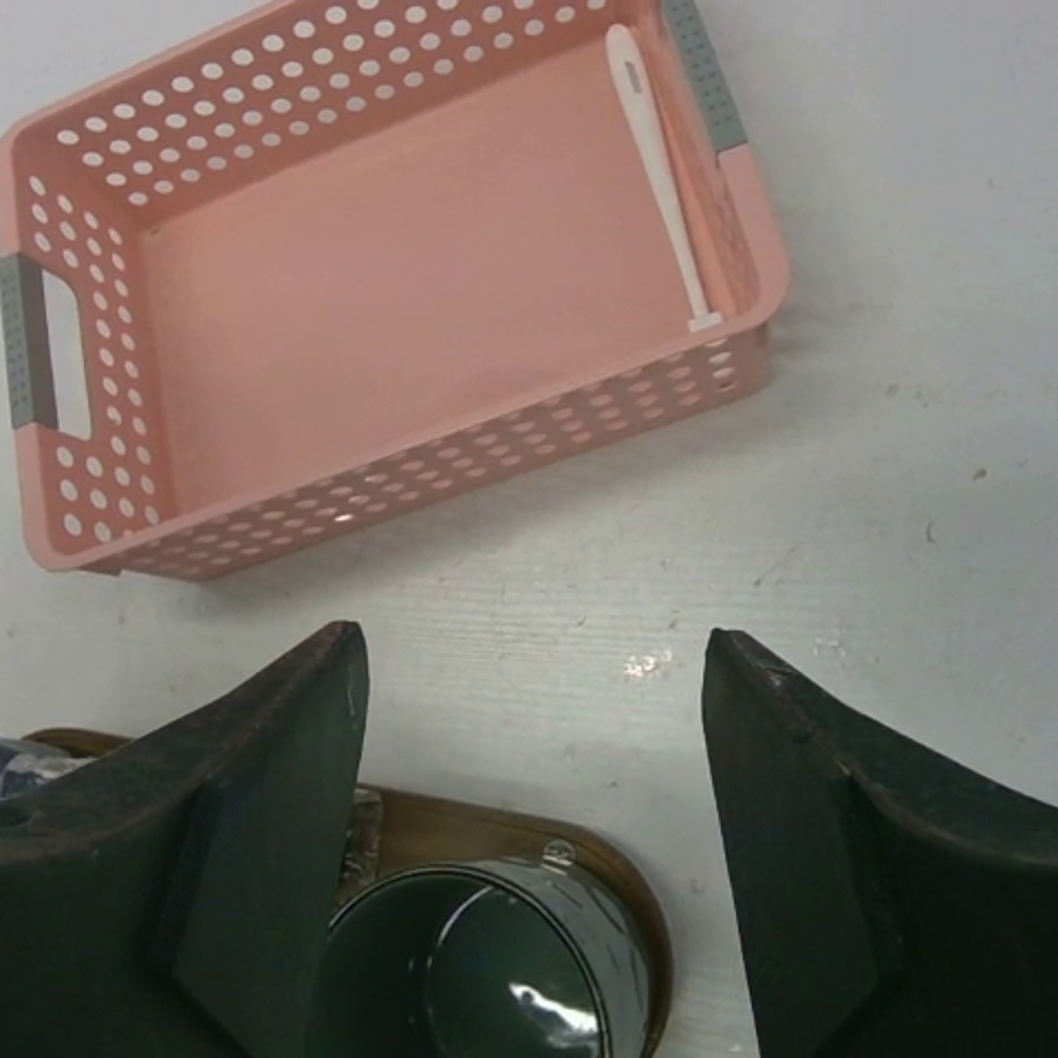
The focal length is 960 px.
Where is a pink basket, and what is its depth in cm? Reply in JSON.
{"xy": [395, 287], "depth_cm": 44.0}
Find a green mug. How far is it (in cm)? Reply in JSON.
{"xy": [505, 973], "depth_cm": 33.1}
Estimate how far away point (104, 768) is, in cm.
8.8
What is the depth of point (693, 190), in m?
0.410
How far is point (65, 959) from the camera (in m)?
0.056
